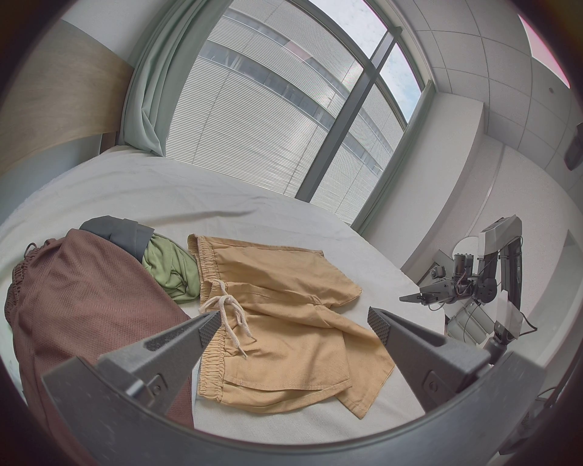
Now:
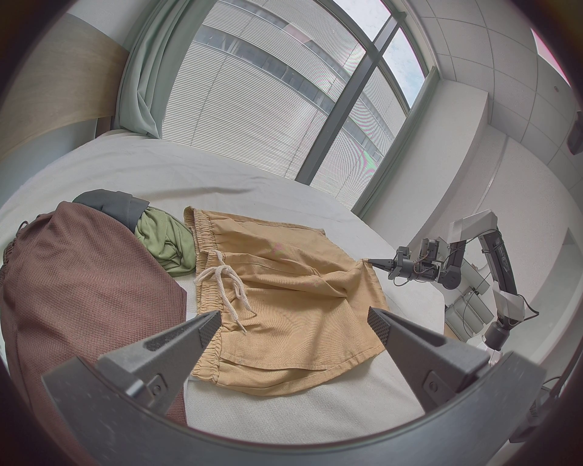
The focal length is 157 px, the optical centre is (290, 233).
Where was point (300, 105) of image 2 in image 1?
[301, 121]
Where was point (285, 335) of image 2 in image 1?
[283, 358]
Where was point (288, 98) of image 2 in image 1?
[288, 118]
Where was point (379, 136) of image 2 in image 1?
[378, 150]
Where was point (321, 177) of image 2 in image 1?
[321, 191]
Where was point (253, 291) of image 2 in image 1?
[254, 318]
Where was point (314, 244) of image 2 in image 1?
[313, 266]
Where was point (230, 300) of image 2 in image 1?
[232, 327]
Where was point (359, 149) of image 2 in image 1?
[358, 163]
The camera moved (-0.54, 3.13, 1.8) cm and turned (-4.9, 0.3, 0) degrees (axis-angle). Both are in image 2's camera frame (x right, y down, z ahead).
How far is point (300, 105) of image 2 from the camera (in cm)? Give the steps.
Match in image 1: (301, 121)
Lens distortion: too large to triangulate
Estimated depth: about 107.5 cm
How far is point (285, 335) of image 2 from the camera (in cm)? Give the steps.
Match in image 1: (283, 358)
Lens distortion: too large to triangulate
Estimated depth: about 20.2 cm
